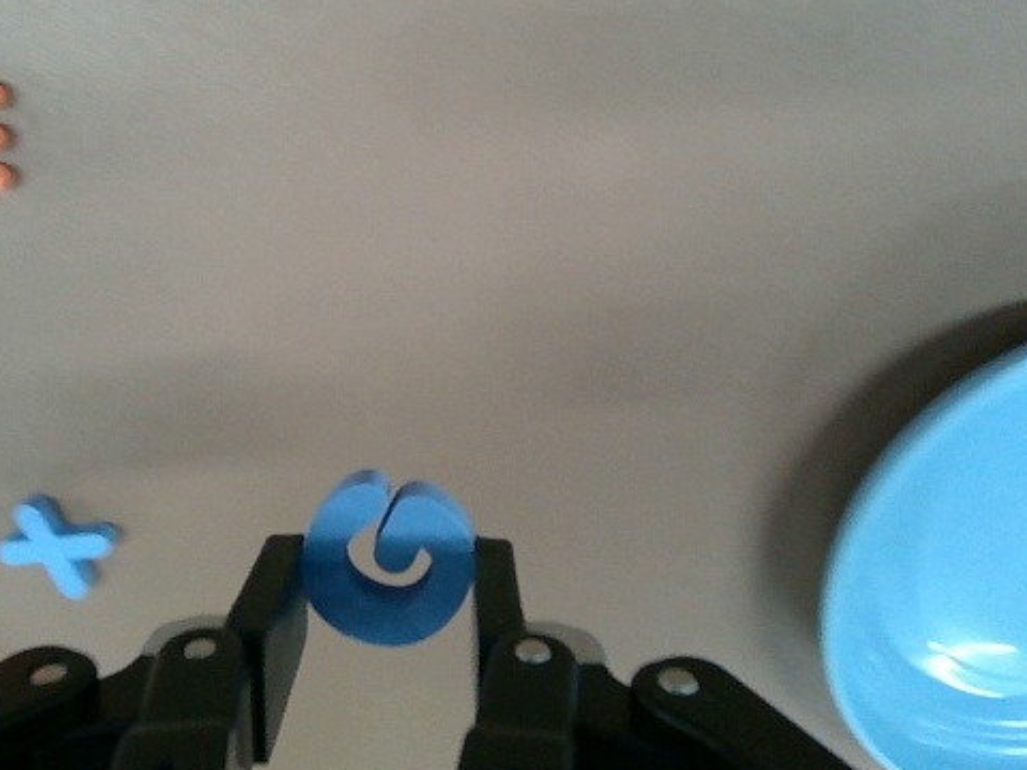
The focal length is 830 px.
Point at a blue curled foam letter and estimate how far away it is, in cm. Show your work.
Pixel: (424, 520)
Edges: (371, 643), (405, 486)
Span in pixels = √((405 − 371)² + (643 − 486)²) = 161 px
True span ≈ 2.9 cm
Distance = focal length × true span / span in pixels = 830 × 2.9 / 161 = 15.0 cm
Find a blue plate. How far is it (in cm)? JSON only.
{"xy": [972, 574], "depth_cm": 29.0}
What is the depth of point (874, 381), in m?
0.269
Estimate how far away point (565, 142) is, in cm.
24.2
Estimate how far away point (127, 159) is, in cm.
24.1
